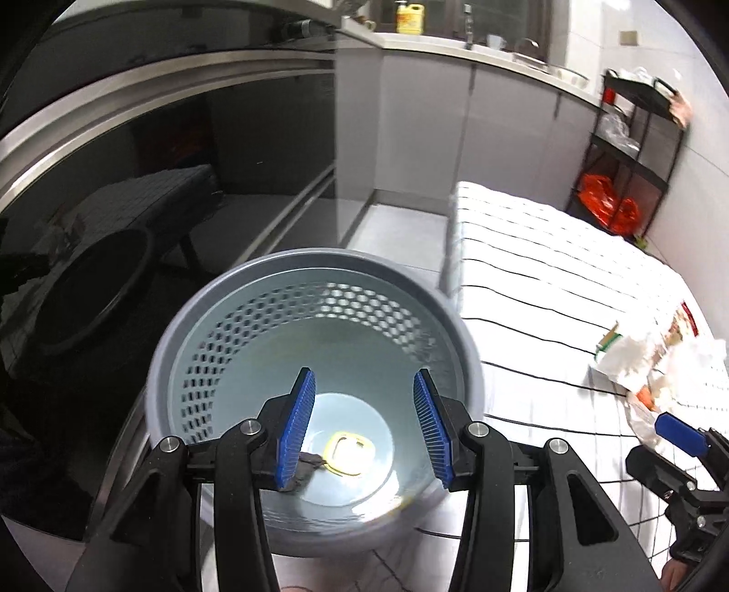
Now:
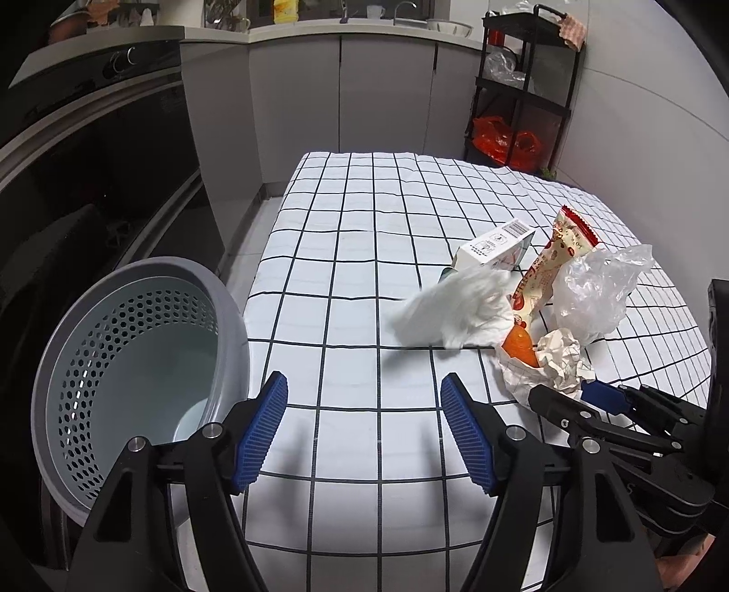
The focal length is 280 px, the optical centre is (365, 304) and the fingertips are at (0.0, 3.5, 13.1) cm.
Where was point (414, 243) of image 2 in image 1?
[577, 301]
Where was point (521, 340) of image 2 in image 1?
[646, 392]
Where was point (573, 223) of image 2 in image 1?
[686, 316]
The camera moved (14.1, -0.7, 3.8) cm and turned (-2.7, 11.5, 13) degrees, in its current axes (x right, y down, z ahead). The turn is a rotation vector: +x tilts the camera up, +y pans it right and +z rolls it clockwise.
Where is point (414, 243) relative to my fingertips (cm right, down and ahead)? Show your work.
Same point in image 1: (577, 301)
Lens distortion: too large to triangulate
Depth ≈ 28.5 cm
Right of the camera ≈ 5.1 cm
Down from the camera ≈ -6.4 cm
Offset = (right, down, depth) - fingertips = (5.1, -6.4, 28.5) - (0.0, 3.5, 13.1) = (5.1, -9.9, 15.4) cm
Between the fingers? no
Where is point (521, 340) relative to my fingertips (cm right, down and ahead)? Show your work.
Same point in image 1: (646, 392)
Lens distortion: too large to triangulate
Depth ≈ 18.0 cm
Right of the camera ≈ 11.3 cm
Down from the camera ≈ 2.6 cm
Offset = (right, down, depth) - fingertips = (11.3, 2.6, 18.0) - (0.0, 3.5, 13.1) = (11.3, -0.9, 4.9) cm
Between the fingers? no
